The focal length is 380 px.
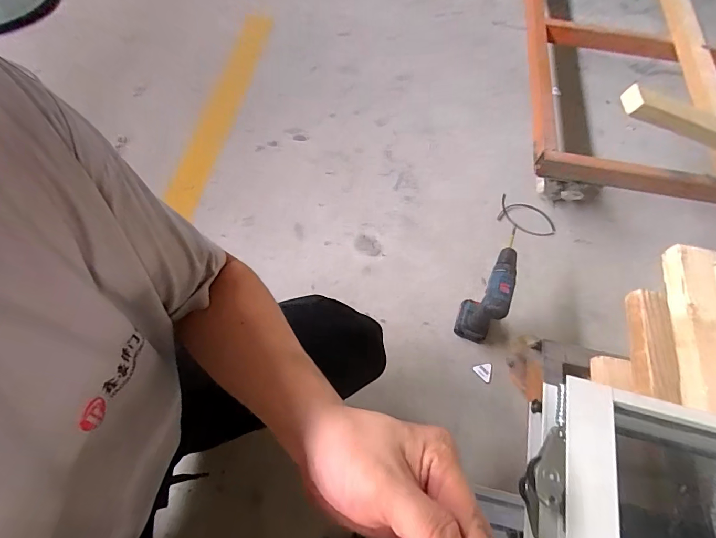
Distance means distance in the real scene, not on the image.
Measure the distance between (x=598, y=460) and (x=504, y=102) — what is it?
1.275 meters

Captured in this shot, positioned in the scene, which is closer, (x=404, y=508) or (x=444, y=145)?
(x=404, y=508)

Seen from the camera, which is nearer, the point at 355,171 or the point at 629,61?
the point at 355,171

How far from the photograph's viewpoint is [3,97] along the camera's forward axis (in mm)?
195

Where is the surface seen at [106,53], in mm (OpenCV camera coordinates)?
(-1002, -857, 1498)

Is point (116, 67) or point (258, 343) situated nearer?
point (258, 343)

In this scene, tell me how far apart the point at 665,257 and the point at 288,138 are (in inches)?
38.93

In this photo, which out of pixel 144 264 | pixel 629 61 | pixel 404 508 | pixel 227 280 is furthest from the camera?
pixel 629 61

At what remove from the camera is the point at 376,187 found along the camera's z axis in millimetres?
1083

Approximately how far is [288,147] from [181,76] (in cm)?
69.0

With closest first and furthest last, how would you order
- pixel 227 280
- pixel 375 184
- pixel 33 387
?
pixel 33 387
pixel 227 280
pixel 375 184

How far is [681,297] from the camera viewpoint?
53.3 cm

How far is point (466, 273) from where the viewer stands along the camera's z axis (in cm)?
96.3

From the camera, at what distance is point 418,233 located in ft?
3.379

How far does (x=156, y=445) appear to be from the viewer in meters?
0.366

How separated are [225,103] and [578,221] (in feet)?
4.289

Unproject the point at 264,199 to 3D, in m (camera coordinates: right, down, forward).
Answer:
(-0.267, -0.197, 1.070)

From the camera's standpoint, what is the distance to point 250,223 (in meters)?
1.019

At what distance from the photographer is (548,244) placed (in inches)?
40.98

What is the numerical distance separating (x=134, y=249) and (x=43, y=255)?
67 mm

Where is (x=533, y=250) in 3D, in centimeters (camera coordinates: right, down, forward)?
(48.1, -5.1, 103.1)

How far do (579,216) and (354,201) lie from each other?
638mm

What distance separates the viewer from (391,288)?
3.138 feet
